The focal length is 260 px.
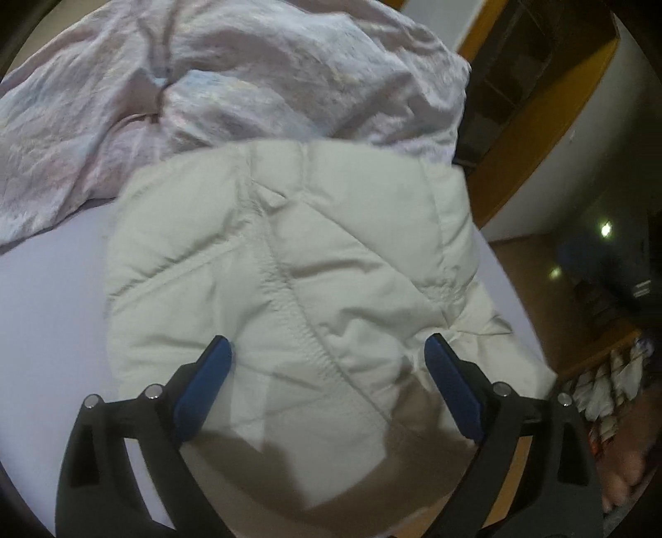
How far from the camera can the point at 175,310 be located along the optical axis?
118 millimetres

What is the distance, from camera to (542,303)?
68.40 inches

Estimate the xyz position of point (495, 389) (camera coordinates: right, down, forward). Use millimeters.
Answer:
(55, 40, 65)

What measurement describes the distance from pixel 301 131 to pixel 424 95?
0.230m

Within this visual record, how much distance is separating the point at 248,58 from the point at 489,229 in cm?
170.9

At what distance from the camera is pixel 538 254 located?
2209mm

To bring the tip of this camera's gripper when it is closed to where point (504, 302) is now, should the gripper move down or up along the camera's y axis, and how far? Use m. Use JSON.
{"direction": "down", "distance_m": 0.031}

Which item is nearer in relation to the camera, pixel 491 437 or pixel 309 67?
pixel 491 437

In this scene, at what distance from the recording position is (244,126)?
11.73 inches

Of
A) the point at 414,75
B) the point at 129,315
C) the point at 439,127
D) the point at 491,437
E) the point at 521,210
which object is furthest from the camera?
the point at 521,210

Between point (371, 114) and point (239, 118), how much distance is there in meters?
0.211

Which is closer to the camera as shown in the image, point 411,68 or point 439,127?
point 411,68

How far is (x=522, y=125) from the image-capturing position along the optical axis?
92.4cm

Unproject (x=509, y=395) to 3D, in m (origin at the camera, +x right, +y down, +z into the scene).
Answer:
(0.059, 0.041, 0.060)

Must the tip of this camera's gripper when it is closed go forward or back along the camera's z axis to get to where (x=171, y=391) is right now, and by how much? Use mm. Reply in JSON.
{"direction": "back", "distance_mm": 66}

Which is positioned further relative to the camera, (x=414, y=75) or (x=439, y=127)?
(x=439, y=127)

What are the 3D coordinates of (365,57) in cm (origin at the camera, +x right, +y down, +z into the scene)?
(5.3, -31.7, 27.8)

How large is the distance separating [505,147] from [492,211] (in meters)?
0.403

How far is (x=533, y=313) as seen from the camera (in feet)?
5.268

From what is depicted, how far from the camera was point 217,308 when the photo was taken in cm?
12.3

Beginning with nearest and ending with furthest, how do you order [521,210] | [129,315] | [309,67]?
1. [129,315]
2. [309,67]
3. [521,210]

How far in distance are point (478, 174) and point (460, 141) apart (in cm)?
30.3

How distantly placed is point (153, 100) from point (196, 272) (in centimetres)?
33.0

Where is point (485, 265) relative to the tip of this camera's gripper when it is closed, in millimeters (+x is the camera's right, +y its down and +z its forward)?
(332, -45, 336)

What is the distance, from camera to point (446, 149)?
1.547 ft

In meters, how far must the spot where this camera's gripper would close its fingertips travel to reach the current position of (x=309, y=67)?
0.341

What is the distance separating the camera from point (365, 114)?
35.3 cm
